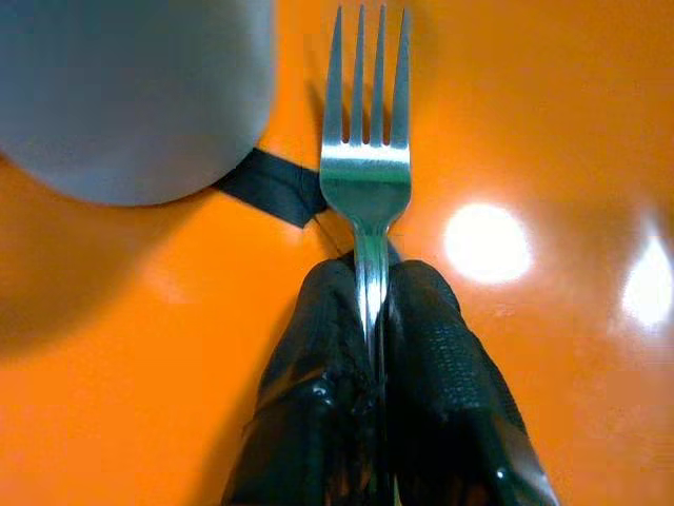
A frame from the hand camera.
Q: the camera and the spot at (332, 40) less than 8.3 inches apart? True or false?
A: true
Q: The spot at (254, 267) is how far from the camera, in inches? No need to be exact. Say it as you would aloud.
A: four inches
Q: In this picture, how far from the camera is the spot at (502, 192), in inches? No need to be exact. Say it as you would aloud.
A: five inches
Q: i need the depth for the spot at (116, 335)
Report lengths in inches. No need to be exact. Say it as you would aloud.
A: four inches
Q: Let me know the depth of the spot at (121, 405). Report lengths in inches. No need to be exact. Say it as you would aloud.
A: four inches
